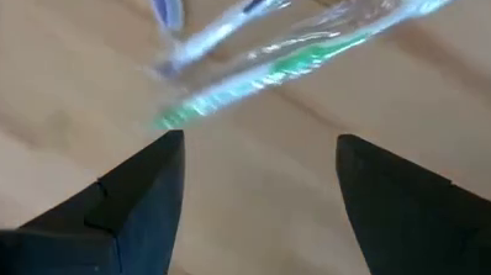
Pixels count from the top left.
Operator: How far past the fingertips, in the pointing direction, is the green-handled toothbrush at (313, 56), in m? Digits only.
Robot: 0.116
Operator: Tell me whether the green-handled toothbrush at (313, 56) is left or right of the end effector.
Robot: right
